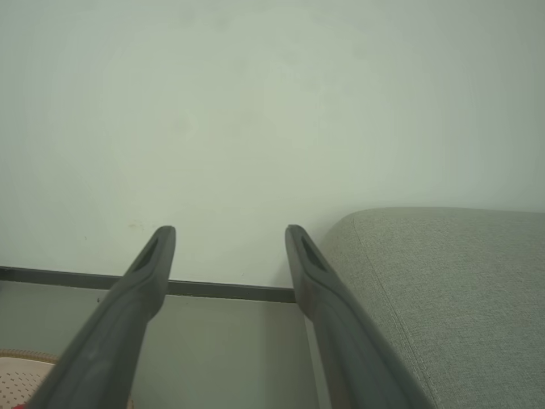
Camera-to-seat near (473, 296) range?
29.2 centimeters.
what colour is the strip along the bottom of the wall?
dark grey, nearly black
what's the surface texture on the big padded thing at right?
woven fabric texture
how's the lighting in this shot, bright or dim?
fairly dim and flat
